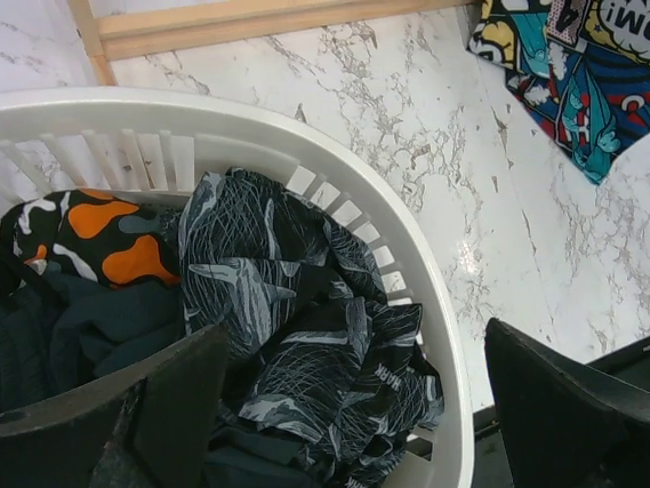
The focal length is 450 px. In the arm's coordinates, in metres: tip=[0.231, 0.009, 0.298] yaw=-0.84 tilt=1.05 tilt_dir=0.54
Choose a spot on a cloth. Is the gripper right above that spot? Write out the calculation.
Cloth: at (103, 239)
Going straight down, the gripper lands at: (285, 336)
Gap right in the picture ~ -0.124 m
Gap up in the picture ~ 0.070 m
Picture right, in the arm's axes = (cos(yaw), sin(yaw)) = (cos(-0.84), sin(-0.84)) = (0.667, -0.745)
Picture up, in the arm's axes = (-sin(yaw), cos(yaw)) = (0.745, 0.667)
Move = gap right * picture right + gap up * picture up = -0.124 * (0.667, -0.745) + 0.070 * (0.745, 0.667) = (-0.031, 0.139) m
Target = tip + move = (0.231, 0.009) + (-0.031, 0.139) = (0.200, 0.148) m
Distance to move = sqrt((-0.031)**2 + 0.139**2) = 0.142 m
Lined up (within 0.02 m)? 0.142 >= 0.02, so no
